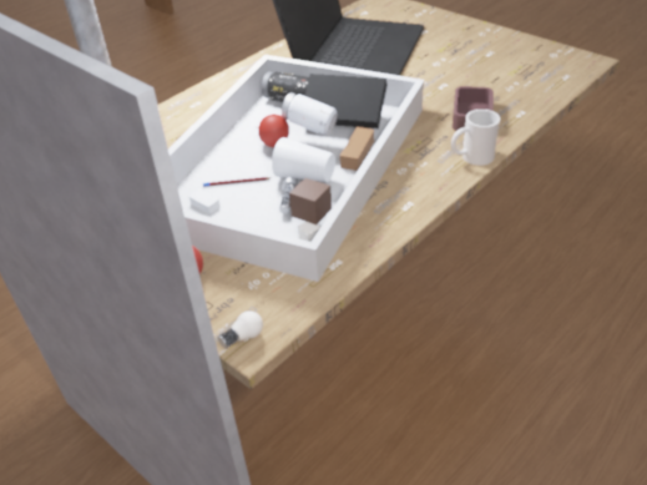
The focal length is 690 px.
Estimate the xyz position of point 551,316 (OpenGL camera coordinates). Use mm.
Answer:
(671, -216, -2021)

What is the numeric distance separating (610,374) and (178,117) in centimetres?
131.0

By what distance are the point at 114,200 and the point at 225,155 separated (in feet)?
2.181

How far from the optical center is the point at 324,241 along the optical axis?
1176 millimetres

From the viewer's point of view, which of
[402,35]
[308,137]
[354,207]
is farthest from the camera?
[402,35]

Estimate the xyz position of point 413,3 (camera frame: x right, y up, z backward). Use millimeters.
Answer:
(264, 704, -2044)

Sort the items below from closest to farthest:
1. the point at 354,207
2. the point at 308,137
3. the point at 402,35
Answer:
the point at 354,207, the point at 308,137, the point at 402,35

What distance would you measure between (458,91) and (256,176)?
50.9 cm

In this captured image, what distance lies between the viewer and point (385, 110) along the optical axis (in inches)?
62.88

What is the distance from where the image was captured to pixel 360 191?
1.301 m

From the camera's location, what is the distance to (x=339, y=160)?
145.7 centimetres

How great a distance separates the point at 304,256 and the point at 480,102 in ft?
2.236

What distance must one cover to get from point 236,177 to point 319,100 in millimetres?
266

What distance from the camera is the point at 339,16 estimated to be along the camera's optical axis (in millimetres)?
1947

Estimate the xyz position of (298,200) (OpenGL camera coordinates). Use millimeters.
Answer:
(-45, 76, -1235)

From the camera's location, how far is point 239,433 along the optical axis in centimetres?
177.8

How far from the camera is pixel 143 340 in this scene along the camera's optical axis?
107.6cm

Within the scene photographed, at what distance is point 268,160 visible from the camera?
4.827 ft

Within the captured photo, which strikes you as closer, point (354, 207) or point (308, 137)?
point (354, 207)

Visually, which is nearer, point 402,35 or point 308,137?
point 308,137

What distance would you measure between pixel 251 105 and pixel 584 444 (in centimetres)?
116.5

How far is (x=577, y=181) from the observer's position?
2496 millimetres

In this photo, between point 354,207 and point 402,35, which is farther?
point 402,35
